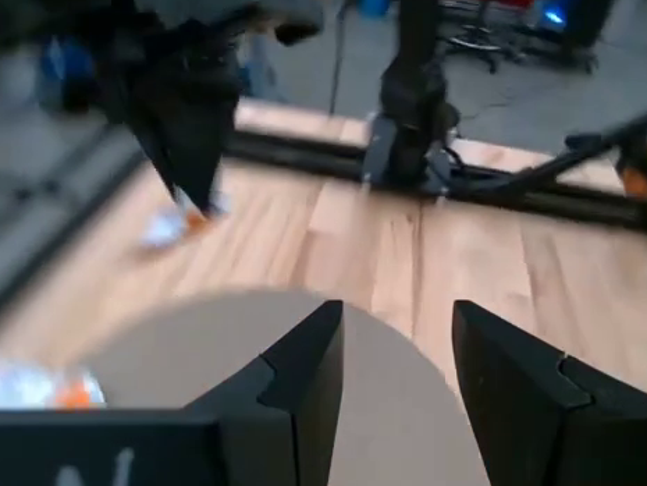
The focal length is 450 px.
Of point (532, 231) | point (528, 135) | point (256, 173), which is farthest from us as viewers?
point (528, 135)

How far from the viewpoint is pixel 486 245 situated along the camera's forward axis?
1.860ft

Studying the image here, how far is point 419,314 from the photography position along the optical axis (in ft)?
1.563

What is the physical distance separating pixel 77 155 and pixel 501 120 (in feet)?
7.776

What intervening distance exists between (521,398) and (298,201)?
55.2 centimetres

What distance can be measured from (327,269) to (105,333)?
0.755 feet

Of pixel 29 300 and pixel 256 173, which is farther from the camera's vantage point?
pixel 256 173

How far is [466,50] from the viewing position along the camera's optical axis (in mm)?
3541

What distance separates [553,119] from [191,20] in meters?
3.154

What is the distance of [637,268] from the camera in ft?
1.818

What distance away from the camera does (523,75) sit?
3.365 m

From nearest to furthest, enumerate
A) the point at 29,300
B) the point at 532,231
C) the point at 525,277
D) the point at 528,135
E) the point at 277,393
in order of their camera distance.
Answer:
the point at 277,393
the point at 29,300
the point at 525,277
the point at 532,231
the point at 528,135

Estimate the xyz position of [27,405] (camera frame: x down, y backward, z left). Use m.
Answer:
(0.128, -0.371, 0.233)

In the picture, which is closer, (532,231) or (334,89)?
(532,231)

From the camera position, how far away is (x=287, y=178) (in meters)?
0.645

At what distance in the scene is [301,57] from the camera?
124.67 inches

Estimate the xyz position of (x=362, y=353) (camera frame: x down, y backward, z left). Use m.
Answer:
(0.107, -0.436, -0.039)

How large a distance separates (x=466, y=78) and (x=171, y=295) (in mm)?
3261

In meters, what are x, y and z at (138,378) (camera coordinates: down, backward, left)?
(0.117, -0.403, 0.160)

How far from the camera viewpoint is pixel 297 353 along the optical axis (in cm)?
7.7

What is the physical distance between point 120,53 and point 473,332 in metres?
0.218

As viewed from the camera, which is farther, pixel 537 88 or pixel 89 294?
pixel 537 88

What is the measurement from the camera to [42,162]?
6.848 feet
